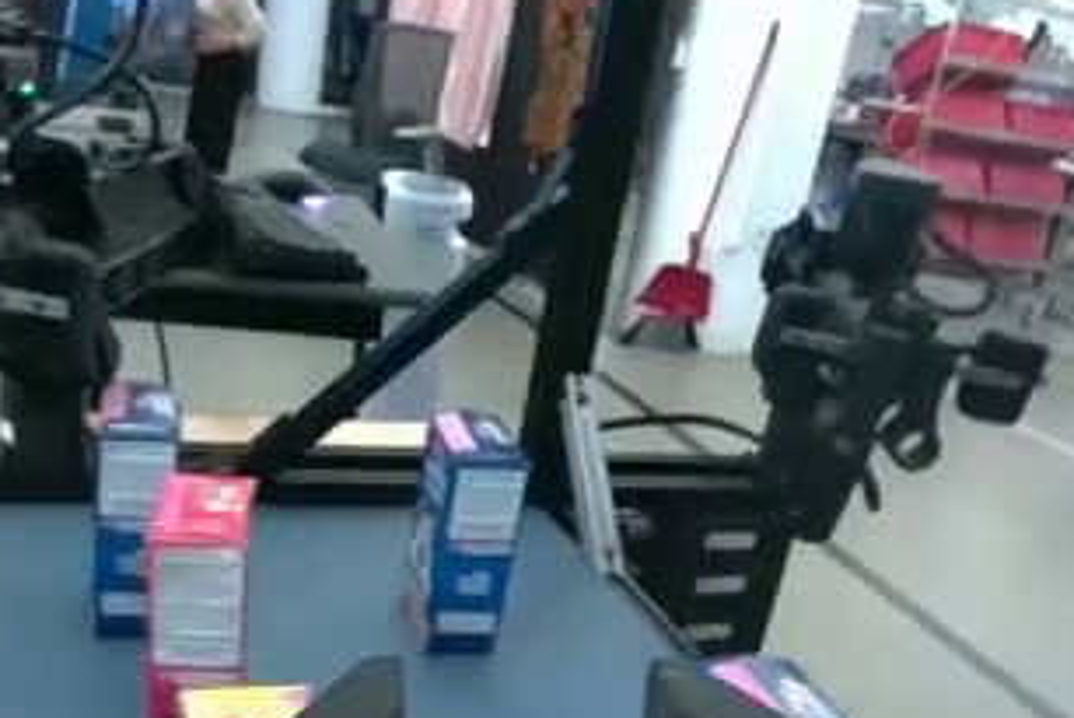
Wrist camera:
- If the yellow box at [232, 712] gets towed away from the middle of the image, which side goes first, right or left?
- Left.
- If the two vertical halves of the frame changed places, would the part of the yellow box at [232, 712] be found to the left of the centre line?
- No.
- Pushing the red box at [201, 516] leftward: does that bring it nearer the image centre?
- No.
